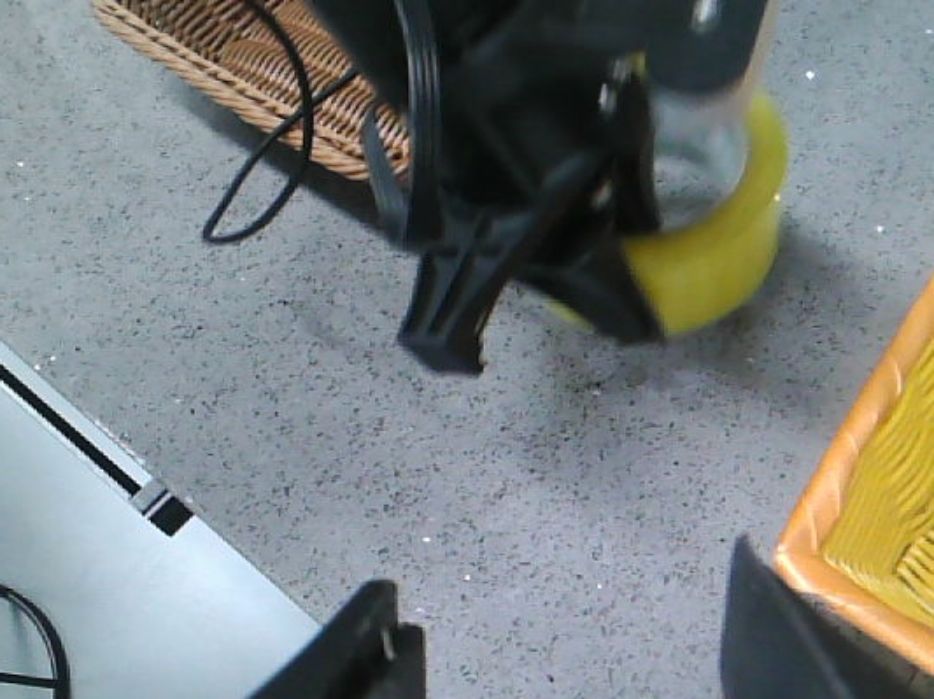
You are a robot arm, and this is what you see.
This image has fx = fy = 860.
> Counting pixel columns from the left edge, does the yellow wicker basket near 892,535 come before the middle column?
no
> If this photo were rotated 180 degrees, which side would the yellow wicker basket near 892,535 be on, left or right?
left
